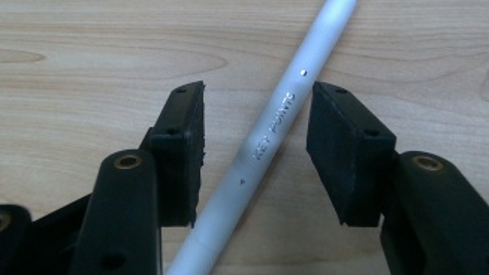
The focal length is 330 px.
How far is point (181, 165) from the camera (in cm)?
7.5
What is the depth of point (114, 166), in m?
0.069
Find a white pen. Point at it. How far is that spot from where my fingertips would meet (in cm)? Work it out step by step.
Where the fingertips would meet: pixel (251, 114), depth ≈ 11.2 cm
White pen: pixel (274, 124), depth ≈ 11.9 cm
Forward = object depth − fingertip depth = 11.9 − 11.2 = 0.7 cm
Right of the fingertips ≈ 0.9 cm
Down from the fingertips ≈ 0.4 cm
Distance = √(forward² + right² + down²) = √(0.7² + 0.9² + 0.4²) = 1.2 cm
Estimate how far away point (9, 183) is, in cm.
14.3
